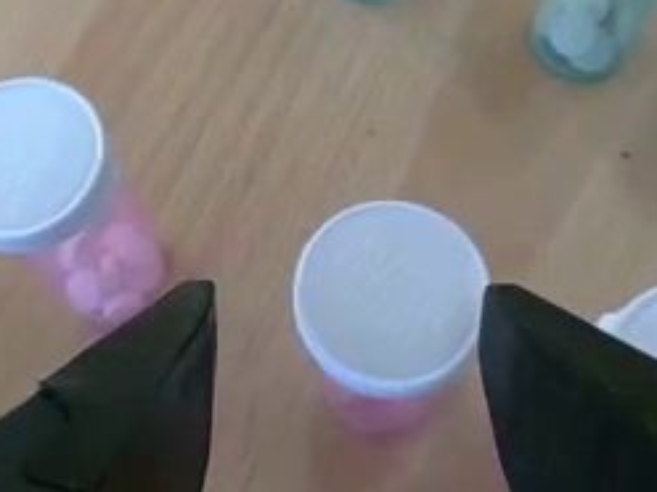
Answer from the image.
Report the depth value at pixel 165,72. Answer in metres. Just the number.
0.197
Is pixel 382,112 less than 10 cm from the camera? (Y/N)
N
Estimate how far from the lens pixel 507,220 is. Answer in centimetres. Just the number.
18.3
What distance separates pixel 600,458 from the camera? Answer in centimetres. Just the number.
8.0
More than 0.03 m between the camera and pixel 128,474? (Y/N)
Y
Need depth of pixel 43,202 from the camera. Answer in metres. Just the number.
0.123
